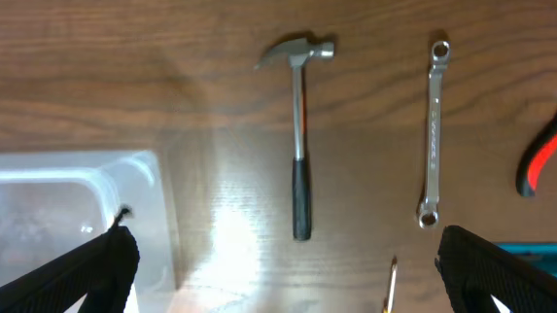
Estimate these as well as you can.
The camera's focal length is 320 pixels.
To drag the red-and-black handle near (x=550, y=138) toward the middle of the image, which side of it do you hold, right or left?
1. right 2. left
2
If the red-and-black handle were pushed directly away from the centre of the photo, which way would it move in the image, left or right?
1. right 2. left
1
